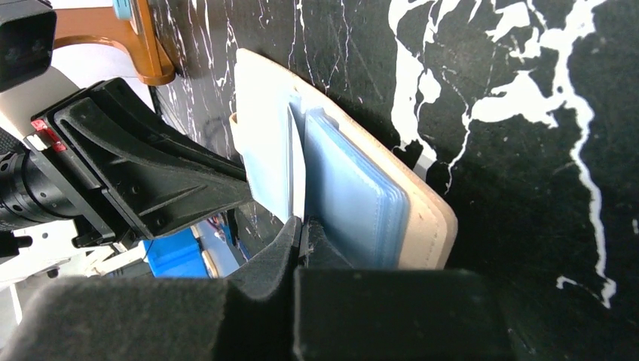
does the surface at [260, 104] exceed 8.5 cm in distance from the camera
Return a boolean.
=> True
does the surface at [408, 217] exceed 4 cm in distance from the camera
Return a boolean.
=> True
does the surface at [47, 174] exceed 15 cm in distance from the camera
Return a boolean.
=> True
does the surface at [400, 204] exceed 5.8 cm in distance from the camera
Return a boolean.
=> True
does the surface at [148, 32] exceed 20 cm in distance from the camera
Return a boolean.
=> True
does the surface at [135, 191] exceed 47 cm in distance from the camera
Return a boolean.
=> False
